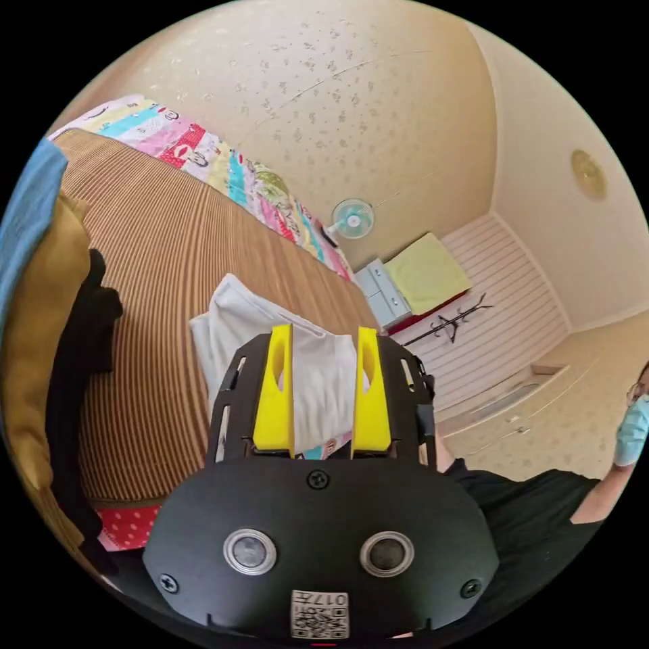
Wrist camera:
Give me the direct distance from the striped bamboo mat seen at (x=170, y=271) to the patchwork quilt seen at (x=237, y=176). Answer in m. Digits only.
0.822
What is the depth value of the patchwork quilt seen at (x=237, y=176)? Answer in m. Digits only.
0.723
How far from the fan seen at (x=352, y=218) is pixel (x=288, y=240)? Answer in m. Digits only.
0.910
